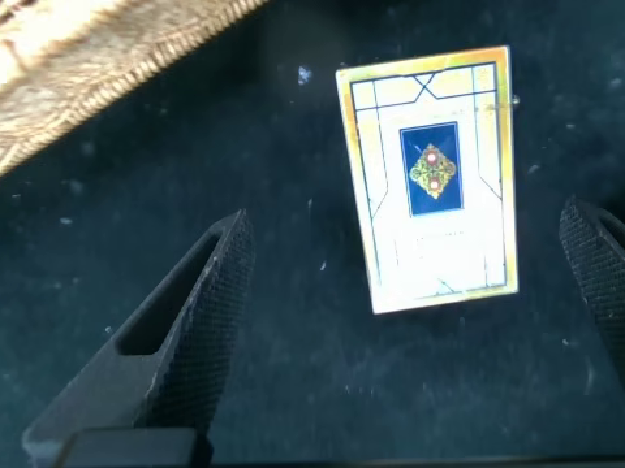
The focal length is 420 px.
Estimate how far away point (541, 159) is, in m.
0.174
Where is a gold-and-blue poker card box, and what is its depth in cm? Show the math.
Location: (426, 105)
Endpoints: (421, 58), (457, 300)
Span in the image = √((457 − 421)² + (300 − 58)²) = 245 px
Physical span ≈ 9.5 cm
Depth = focal length × physical span / span in the image = 420 × 9.5 / 245 = 16.3 cm
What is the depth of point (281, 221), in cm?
17.9
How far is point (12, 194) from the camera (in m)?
0.169
